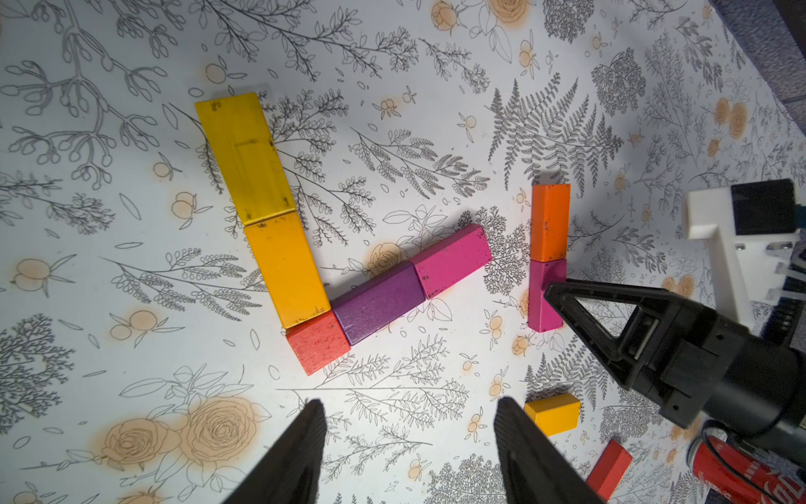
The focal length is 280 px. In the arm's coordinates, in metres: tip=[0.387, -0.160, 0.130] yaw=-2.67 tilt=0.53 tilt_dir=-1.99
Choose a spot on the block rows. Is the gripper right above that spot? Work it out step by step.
Block rows: at (374, 305)
Going straight down, the gripper lands at: (345, 314)
Offset right in the picture ≈ 0.020 m
Offset up in the picture ≈ 0.003 m
Picture right, in the arm's axes = (cos(yaw), sin(yaw)) = (cos(-2.67), sin(-2.67)) = (-0.891, -0.454)
Picture up, in the arm's axes = (-sin(yaw), cos(yaw)) = (0.454, -0.891)
Move = offset right × picture right + offset up × picture up = 0.020 × (-0.891, -0.454) + 0.003 × (0.454, -0.891) = (-0.016, -0.012) m
Target = tip + move = (0.387, -0.160) + (-0.016, -0.012) = (0.371, -0.172) m
Length of the move = √((-0.016)² + (-0.012)²) = 0.02000 m
Lined up (within 0.02 m)? 0.02000 ≥ 0.02, so no
